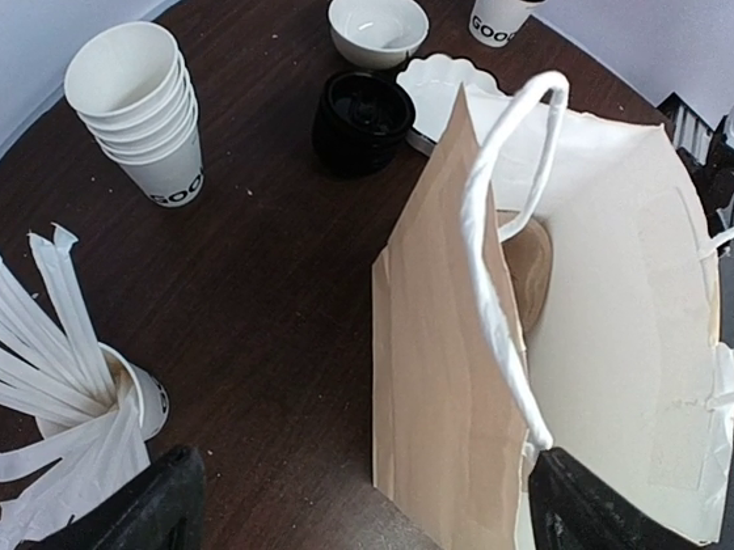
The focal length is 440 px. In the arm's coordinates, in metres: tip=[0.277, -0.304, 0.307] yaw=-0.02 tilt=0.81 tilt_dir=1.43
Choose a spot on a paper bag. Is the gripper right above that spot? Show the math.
Paper bag: at (633, 386)
Going straight down, the gripper lands at: (323, 433)
Error right in the picture ≈ 0.168 m
Error up in the picture ≈ 0.022 m
Picture right, in the arm's axes = (cos(yaw), sin(yaw)) = (cos(-0.02), sin(-0.02)) = (1.000, -0.020)
Picture up, in the arm's axes = (-sin(yaw), cos(yaw)) = (0.020, 1.000)
Move = error right · picture right + error up · picture up = 0.168 · (1.000, -0.020) + 0.022 · (0.020, 1.000) = (0.168, 0.019) m
Target = tip + move = (0.277, -0.304) + (0.168, 0.019) = (0.445, -0.285) m
Length of the move = √(0.168² + 0.019²) = 0.169 m
Lined up (within 0.02 m)? 0.169 ≥ 0.02, so no
